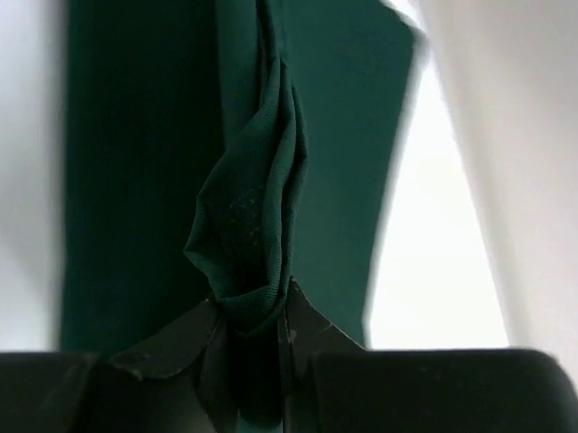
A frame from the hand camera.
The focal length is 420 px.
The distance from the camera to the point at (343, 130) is 309 millimeters.
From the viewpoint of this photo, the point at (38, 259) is 200 millimeters away.
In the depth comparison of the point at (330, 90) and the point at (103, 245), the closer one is the point at (103, 245).
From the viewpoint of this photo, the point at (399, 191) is 381 millimeters away.
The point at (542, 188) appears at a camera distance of 439 millimeters.
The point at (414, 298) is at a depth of 392 millimeters.
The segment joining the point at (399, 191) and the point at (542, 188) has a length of 177 millimeters.
